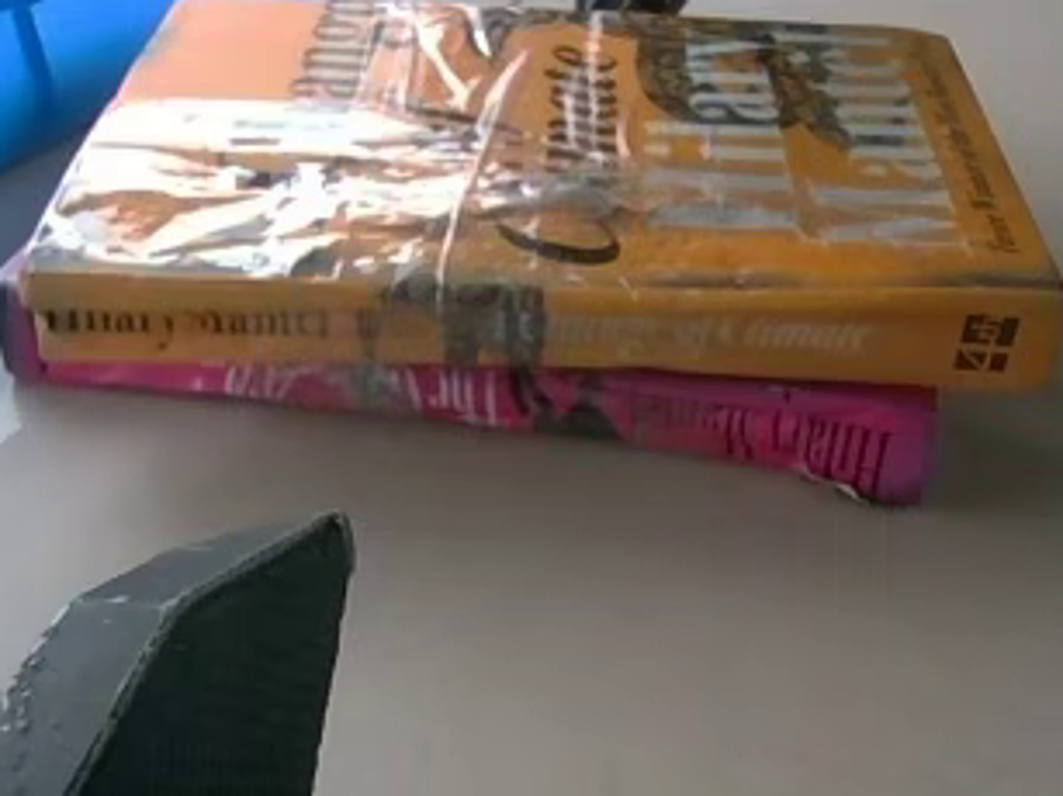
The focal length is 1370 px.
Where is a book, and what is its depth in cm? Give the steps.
Position in the image: (320, 181)
Edge pixels: (63, 176), (1022, 203)
Apparent size = sqrt((1022 - 63)**2 + (203 - 176)**2) = 959 px
Actual size ~ 22.5 cm
Distance from the camera = focal length * actual size / apparent size = 1370 * 22.5 / 959 = 32.1 cm
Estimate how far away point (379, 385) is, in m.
0.309
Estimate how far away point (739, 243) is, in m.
0.300
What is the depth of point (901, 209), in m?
0.316
